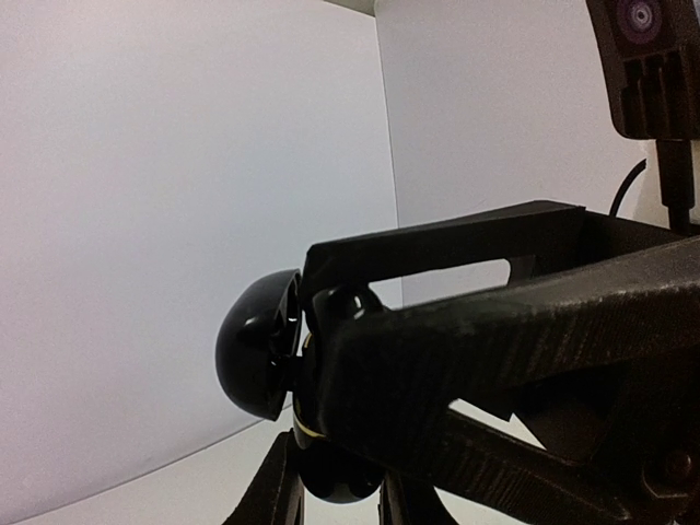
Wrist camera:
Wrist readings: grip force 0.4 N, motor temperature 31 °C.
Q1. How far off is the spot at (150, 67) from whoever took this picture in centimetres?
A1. 50.5

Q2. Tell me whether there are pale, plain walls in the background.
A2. Yes, there are pale, plain walls in the background.

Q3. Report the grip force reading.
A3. The grip force is 0.4 N.

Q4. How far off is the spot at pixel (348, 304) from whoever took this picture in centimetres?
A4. 8.4

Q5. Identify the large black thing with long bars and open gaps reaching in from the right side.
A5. It looks like a robot gripper.

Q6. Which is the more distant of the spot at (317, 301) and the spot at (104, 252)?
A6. spot at (104, 252)

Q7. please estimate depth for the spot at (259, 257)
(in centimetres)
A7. 70.0

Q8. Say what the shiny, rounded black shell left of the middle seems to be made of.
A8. It seems to be made of glossy plastic.

